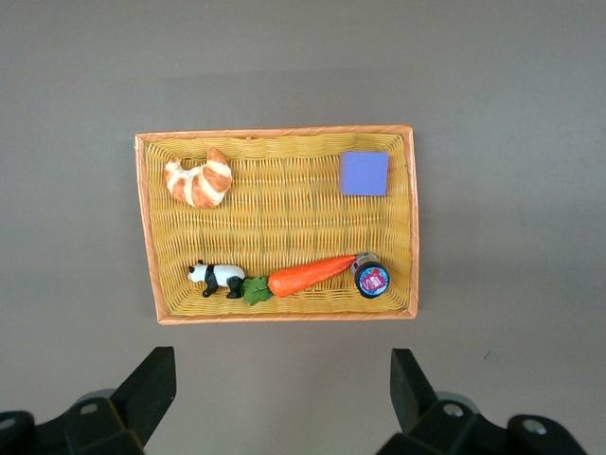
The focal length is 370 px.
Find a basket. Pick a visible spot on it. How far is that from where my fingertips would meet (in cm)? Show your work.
Where the fingertips would meet: at (283, 370), depth ≈ 16.4 cm
Basket: at (285, 215), depth ≈ 58.8 cm
Forward = object depth - fingertip depth = 58.8 - 16.4 = 42.4 cm
Right of the fingertips ≈ -2.3 cm
Down from the fingertips ≈ -8.8 cm
Straight-line distance = √(forward² + right² + down²) = √(42.4² + (-2.3)² + (-8.8)²) = 43.4 cm
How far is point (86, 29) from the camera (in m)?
0.554
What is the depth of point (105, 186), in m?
0.587
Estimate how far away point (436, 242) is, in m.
0.598
